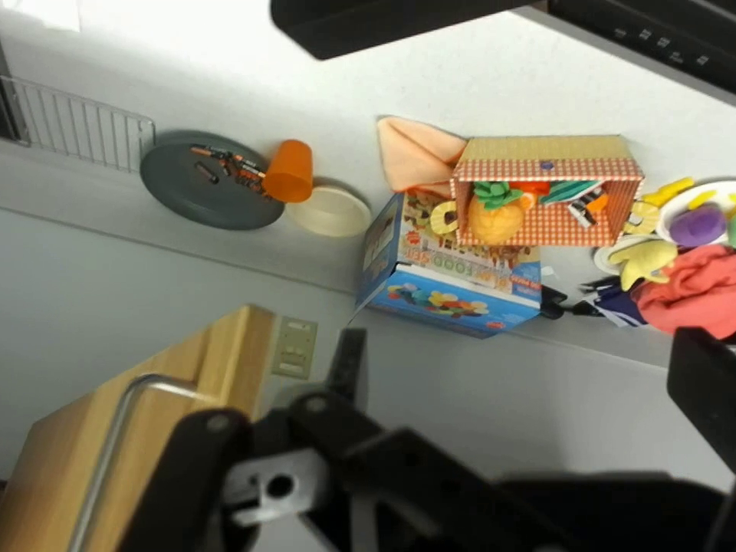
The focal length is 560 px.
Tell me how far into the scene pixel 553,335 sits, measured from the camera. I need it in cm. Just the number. 130
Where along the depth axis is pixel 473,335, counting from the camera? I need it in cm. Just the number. 115
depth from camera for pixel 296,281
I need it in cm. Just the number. 118
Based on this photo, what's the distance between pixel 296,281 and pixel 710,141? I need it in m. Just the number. 0.78
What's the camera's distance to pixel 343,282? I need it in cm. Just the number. 119
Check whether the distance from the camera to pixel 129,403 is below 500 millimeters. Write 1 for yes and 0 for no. 1
